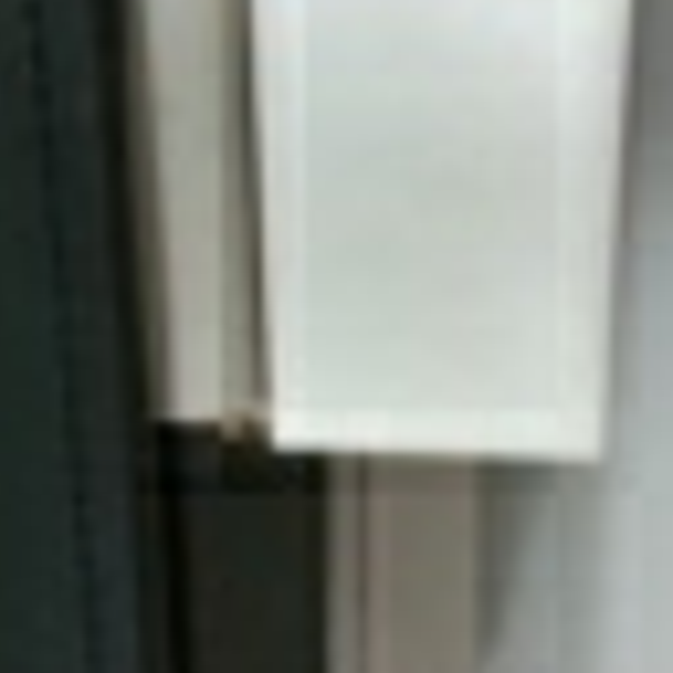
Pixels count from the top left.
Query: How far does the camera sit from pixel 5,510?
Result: Somewhere near 6.1 in.
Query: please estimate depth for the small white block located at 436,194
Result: 5.3 in, roughly.
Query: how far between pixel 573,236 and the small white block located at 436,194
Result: 0.5 in or so.
